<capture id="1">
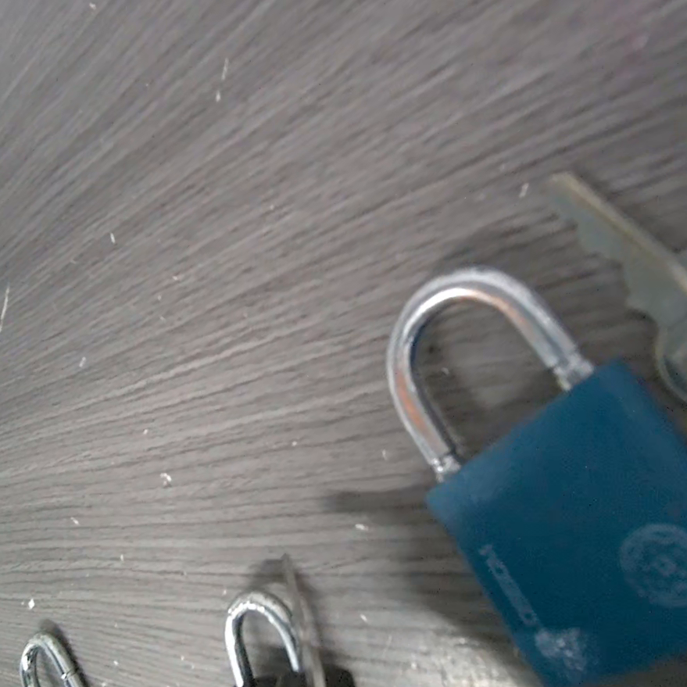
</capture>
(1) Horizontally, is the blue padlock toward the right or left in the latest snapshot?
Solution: right
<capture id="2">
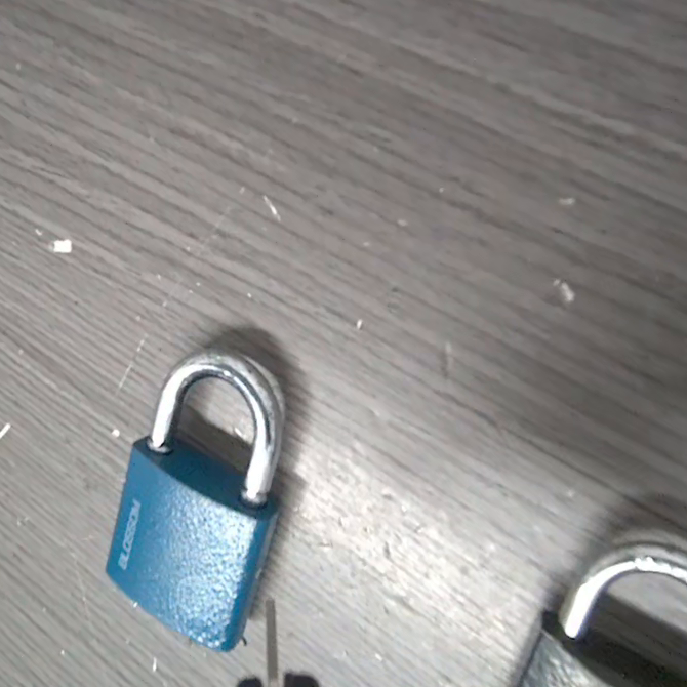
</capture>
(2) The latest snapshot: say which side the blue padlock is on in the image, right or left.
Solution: left
